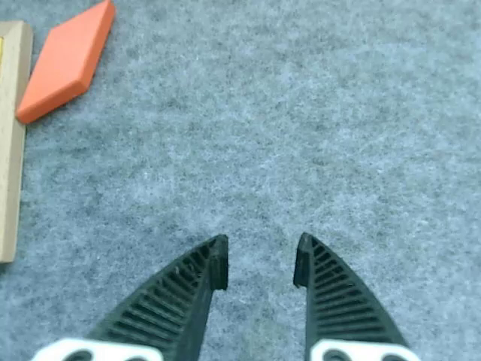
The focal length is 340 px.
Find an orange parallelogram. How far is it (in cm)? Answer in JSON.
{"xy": [68, 60], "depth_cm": 16.4}
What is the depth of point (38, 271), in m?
0.15
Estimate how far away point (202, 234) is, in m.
0.15
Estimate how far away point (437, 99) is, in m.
0.16
